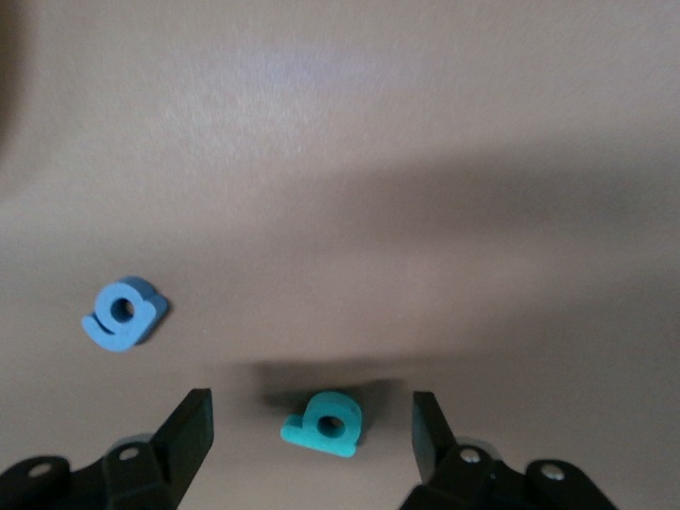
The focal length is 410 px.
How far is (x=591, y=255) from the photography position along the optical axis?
0.471 ft

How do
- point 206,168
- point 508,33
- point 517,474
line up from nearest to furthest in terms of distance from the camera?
point 517,474 < point 508,33 < point 206,168

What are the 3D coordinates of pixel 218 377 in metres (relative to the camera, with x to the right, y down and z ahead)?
(-0.054, 0.052, 0.177)

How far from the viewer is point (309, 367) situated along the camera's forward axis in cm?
17.0

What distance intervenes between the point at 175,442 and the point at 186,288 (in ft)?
0.22

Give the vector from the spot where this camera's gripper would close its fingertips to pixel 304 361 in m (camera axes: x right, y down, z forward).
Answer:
(-0.005, -0.016, 0.005)

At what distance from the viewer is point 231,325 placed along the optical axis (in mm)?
170

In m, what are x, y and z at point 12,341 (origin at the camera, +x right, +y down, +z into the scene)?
(-0.152, 0.039, 0.187)

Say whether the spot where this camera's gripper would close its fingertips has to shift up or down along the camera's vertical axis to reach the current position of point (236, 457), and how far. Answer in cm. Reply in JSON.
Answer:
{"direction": "down", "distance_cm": 3.2}

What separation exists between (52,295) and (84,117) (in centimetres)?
7.9

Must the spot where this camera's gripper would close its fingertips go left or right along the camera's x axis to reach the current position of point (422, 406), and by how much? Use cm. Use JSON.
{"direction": "right", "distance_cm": 3.7}

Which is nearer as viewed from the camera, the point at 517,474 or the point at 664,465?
the point at 517,474

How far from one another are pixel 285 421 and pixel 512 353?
0.10 metres

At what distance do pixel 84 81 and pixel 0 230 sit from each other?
7.6 centimetres

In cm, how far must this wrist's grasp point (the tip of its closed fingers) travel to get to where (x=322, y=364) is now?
1.6

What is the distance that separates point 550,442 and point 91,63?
230mm

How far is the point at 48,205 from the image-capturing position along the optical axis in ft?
0.55

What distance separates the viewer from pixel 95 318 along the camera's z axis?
16.8cm

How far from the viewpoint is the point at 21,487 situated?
0.314 ft

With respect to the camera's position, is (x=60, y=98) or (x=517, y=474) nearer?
(x=517, y=474)

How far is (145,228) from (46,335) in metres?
0.07

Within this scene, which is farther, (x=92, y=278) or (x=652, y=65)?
(x=92, y=278)

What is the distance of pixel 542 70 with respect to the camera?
5.19 inches

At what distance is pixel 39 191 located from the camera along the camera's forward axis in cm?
16.7

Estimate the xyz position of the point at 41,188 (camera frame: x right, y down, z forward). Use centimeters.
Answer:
(-12.3, -2.8, 16.6)

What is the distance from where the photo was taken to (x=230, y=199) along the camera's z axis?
0.514 ft

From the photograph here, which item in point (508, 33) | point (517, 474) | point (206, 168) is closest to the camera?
point (517, 474)
